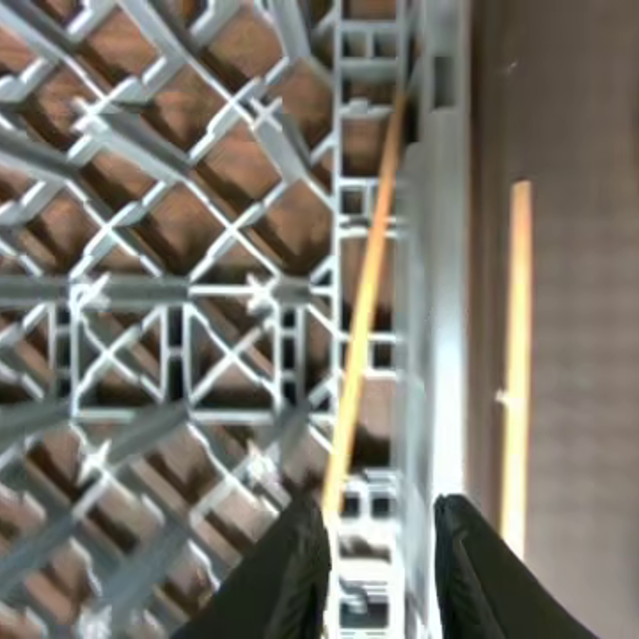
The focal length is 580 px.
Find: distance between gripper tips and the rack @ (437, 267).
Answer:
approximately 8.9 cm
